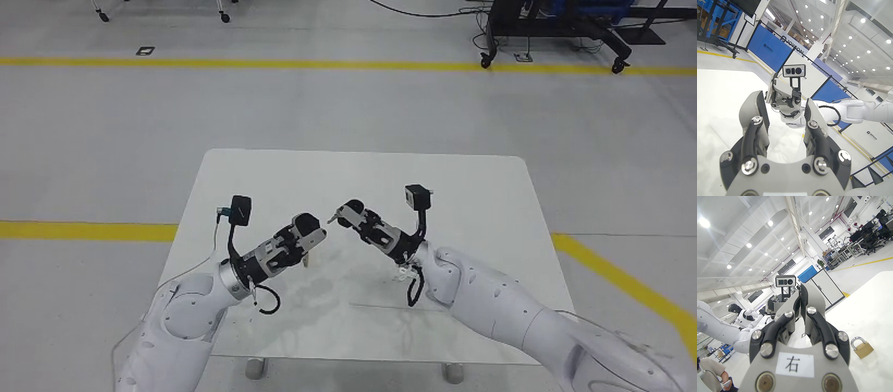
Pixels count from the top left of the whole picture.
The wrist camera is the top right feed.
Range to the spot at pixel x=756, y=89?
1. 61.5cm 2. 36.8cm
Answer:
1
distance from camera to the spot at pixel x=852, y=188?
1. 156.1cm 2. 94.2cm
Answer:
1
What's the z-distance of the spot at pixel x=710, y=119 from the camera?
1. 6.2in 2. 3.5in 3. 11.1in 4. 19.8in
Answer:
3
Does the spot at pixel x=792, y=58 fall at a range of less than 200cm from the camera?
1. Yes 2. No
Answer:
2
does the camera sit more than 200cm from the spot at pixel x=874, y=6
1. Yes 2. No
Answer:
1
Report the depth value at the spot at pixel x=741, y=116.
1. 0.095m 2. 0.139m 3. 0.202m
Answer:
1
